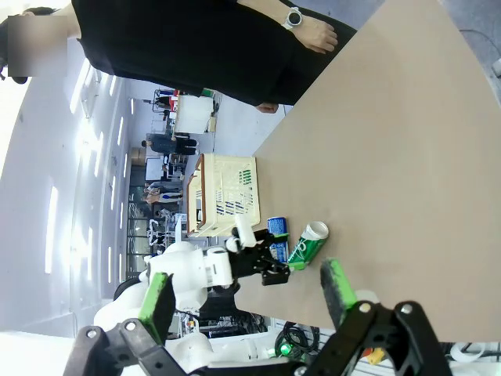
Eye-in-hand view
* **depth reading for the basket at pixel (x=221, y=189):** 956 mm
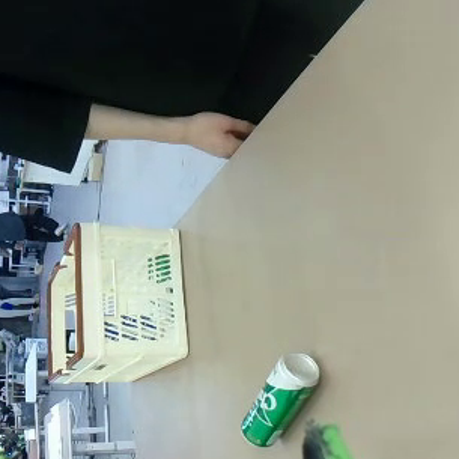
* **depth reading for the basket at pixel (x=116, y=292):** 959 mm
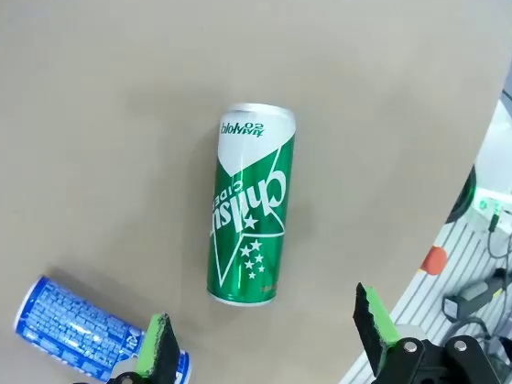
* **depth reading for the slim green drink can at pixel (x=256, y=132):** 204 mm
